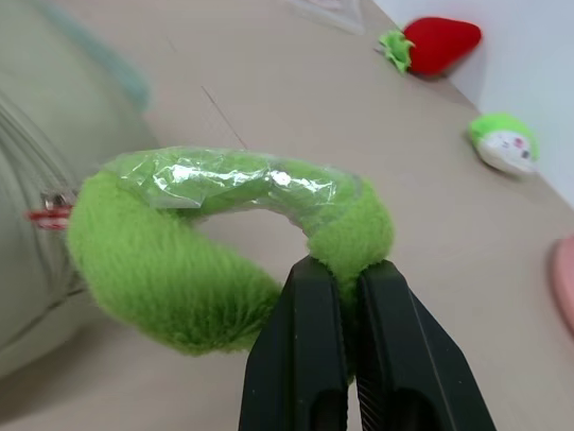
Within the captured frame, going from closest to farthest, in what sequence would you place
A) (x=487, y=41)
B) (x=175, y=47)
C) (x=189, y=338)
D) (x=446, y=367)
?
(x=446, y=367) < (x=189, y=338) < (x=175, y=47) < (x=487, y=41)

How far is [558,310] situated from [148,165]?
472 millimetres

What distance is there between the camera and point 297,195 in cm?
9.1

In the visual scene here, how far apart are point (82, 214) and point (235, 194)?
3.3 centimetres

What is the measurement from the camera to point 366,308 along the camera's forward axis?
74mm

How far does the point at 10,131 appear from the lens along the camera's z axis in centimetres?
15.3

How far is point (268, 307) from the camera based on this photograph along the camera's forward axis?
0.299 ft

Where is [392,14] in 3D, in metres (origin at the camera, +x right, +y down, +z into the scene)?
(0.184, -0.352, 0.732)

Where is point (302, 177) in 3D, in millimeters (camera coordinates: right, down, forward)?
(4, -8, 92)

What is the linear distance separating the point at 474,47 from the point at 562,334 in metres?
0.456

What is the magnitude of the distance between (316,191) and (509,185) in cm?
55.6

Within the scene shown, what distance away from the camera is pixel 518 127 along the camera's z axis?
0.601 metres

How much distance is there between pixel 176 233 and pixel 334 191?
0.035 meters

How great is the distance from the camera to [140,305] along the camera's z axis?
0.083m

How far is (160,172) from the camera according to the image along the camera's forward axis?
3.77 inches

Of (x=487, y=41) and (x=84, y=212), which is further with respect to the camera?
(x=487, y=41)

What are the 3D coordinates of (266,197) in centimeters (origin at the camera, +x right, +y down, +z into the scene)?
(-0.4, -0.4, 9.6)

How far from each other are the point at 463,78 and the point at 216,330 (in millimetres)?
714

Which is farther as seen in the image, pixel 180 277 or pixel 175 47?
pixel 175 47

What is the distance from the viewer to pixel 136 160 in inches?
3.86

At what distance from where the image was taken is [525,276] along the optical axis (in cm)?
44.3

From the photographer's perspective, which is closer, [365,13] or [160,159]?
[160,159]

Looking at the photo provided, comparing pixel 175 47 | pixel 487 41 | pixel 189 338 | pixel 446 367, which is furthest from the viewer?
pixel 487 41
